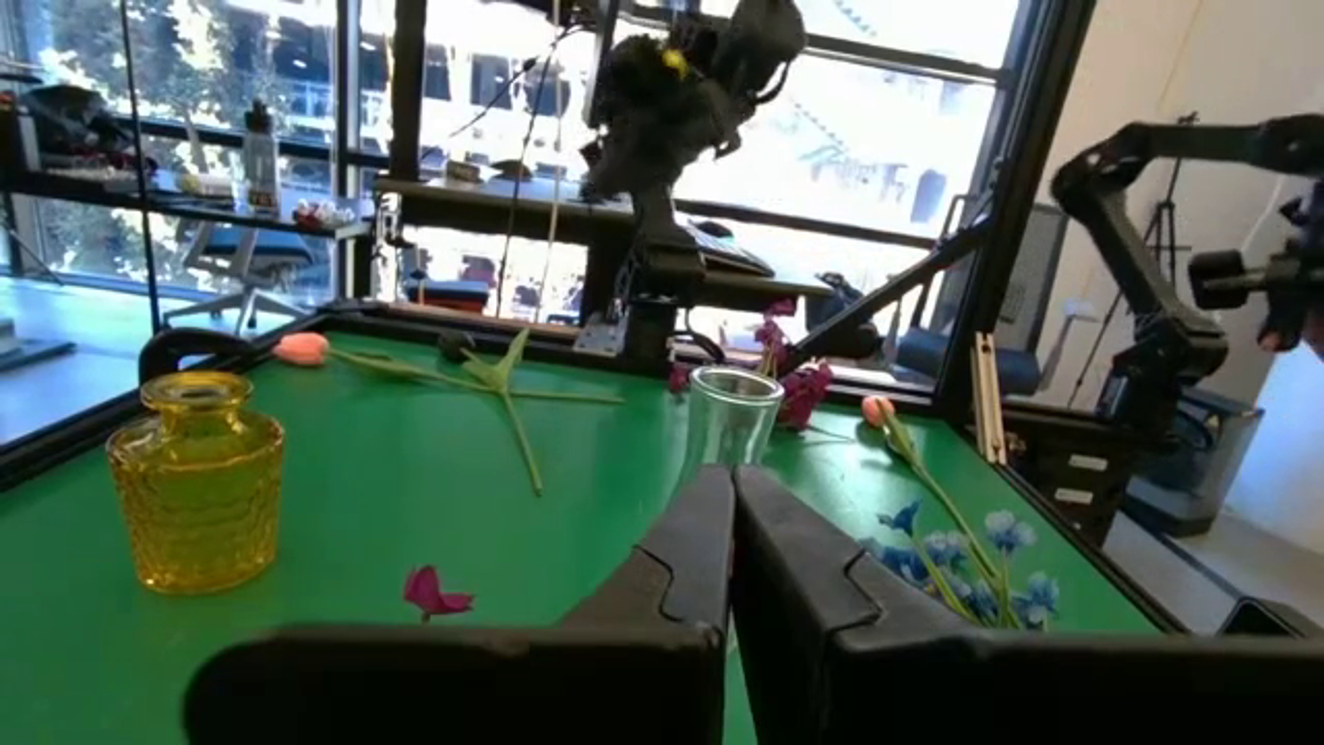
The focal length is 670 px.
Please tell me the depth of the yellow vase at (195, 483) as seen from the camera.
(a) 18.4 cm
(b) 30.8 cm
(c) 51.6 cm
b
